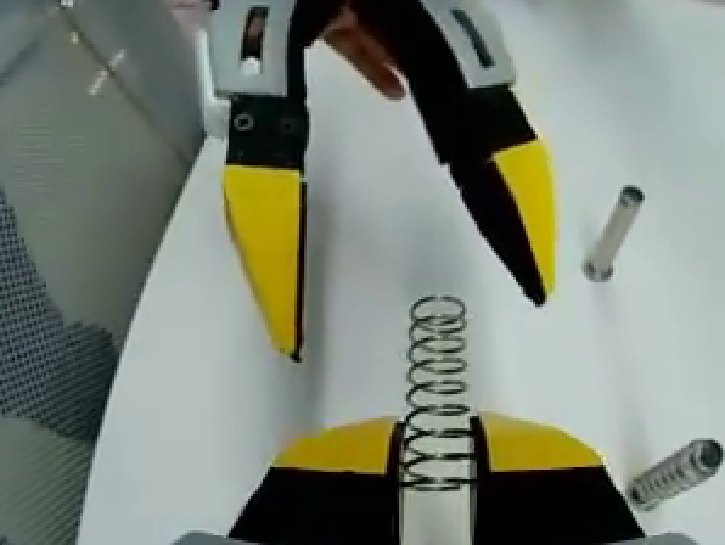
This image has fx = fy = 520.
### Tell me which of the surface at (212, 463) and the surface at (339, 105) is more distant from the lens.
A: the surface at (212, 463)
B: the surface at (339, 105)
B

### Estimate the camera's range to the surface at (641, 307).
A: 9.3 inches
B: 19.6 inches
C: 13.5 inches
A

### the depth at the surface at (137, 395)?
A: 8.6 inches
B: 4.7 inches
A

### Depth of the surface at (480, 356) from the viewer?
A: 9.0 inches
B: 34.0 inches
C: 17.4 inches
A

### camera to the surface at (332, 346) distance pls
A: 28.2 inches
B: 16.2 inches
C: 9.3 inches
C

### What's the distance from my viewpoint to the surface at (266, 371)?
A: 9.0 inches
B: 5.0 inches
A

### How far is the surface at (266, 371) away from the surface at (339, 105)?
A: 4.9 inches
B: 8.0 inches
B

